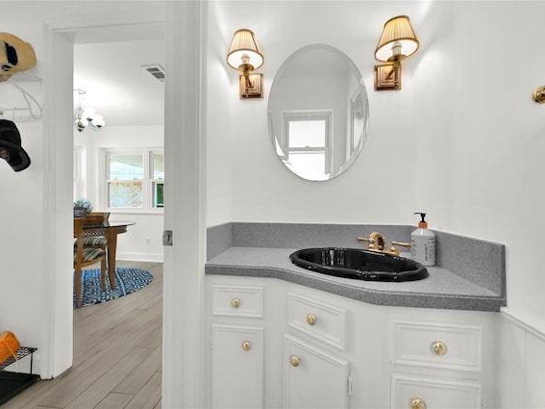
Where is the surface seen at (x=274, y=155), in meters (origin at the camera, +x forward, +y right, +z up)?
(1.80, 0.01, 0.30)

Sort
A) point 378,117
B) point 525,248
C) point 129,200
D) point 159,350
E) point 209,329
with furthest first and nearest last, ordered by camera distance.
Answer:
point 129,200 > point 159,350 > point 378,117 > point 209,329 > point 525,248

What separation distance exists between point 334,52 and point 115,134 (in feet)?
16.2

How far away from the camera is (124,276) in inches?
165

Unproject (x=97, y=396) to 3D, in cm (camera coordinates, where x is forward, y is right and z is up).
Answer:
(165, -98, -107)

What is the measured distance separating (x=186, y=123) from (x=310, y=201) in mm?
848

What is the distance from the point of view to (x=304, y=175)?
1773mm

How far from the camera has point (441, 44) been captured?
4.51 feet

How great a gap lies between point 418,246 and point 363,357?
614mm

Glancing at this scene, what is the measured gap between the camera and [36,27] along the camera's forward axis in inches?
70.0

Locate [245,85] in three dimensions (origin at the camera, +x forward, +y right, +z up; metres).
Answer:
(1.78, -0.16, 0.72)

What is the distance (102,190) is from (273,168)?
4.89 metres

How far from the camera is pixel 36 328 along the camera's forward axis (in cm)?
183

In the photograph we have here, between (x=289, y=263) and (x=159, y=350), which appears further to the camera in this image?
(x=159, y=350)

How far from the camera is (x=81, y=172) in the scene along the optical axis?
17.6 feet

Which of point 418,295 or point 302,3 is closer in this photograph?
point 418,295

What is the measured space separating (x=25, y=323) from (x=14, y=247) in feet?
1.56

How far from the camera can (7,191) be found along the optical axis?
1819mm

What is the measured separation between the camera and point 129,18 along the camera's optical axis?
1.65m

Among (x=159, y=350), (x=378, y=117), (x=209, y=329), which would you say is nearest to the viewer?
(x=209, y=329)

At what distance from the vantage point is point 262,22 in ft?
5.80

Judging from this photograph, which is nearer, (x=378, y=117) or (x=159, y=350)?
(x=378, y=117)

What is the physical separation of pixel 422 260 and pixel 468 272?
0.84 ft
